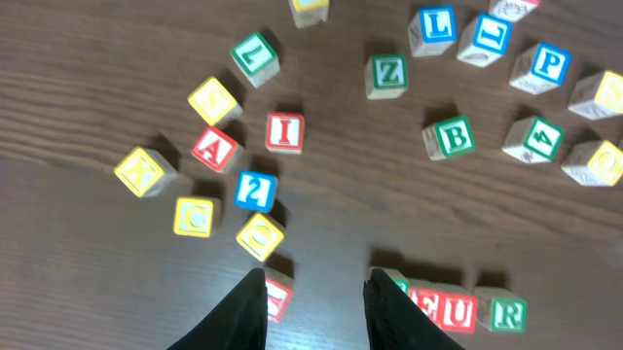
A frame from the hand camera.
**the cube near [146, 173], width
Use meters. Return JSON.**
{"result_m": 0.040}

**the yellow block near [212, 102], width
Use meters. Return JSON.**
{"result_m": 0.030}

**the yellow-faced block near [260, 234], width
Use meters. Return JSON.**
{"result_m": 0.031}

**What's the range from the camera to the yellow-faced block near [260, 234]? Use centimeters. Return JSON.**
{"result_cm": 26.2}

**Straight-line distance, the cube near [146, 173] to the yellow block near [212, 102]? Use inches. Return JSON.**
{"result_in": 3.1}

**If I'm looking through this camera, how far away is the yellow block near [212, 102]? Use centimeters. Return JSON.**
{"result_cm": 26.2}

